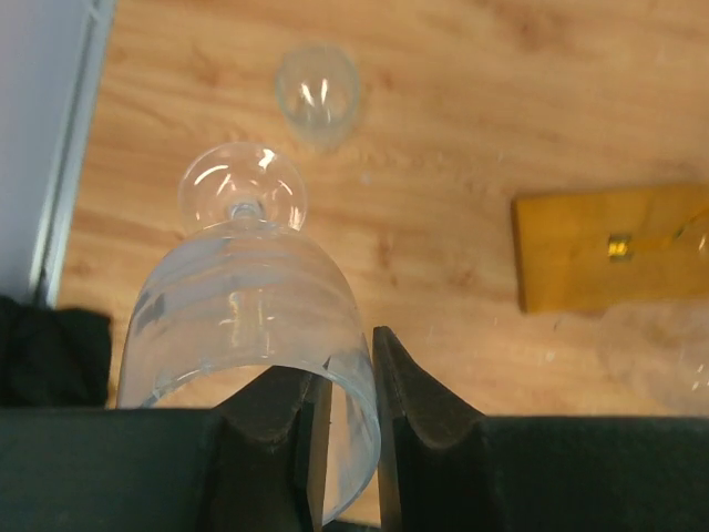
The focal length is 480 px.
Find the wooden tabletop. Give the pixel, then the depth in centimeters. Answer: x=496, y=100, 50.5 centimetres
